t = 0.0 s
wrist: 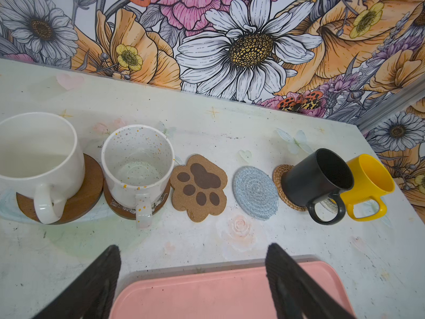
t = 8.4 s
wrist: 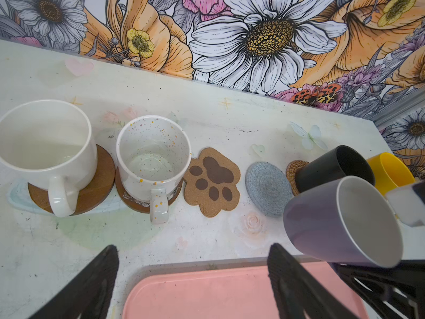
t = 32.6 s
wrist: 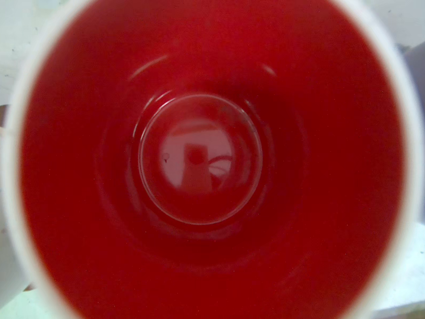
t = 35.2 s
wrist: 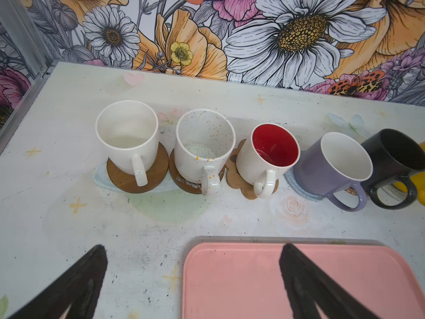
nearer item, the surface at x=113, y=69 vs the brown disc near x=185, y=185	brown disc near x=185, y=185
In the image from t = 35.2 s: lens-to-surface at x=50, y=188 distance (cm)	27.1
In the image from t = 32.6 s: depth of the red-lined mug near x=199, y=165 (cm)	11.2
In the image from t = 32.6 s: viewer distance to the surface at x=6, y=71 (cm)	10.8
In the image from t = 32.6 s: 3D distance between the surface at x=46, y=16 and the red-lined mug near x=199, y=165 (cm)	14.4
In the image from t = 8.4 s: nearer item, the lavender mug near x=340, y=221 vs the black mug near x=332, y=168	lavender mug
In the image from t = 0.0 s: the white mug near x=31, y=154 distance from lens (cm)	20.9
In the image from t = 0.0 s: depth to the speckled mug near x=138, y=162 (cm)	30.0
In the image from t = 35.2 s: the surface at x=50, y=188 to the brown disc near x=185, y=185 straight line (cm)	22.3
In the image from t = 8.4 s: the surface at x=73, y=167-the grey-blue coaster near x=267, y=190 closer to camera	surface at x=73, y=167
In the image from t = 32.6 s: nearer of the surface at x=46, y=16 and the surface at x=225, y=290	surface at x=225, y=290
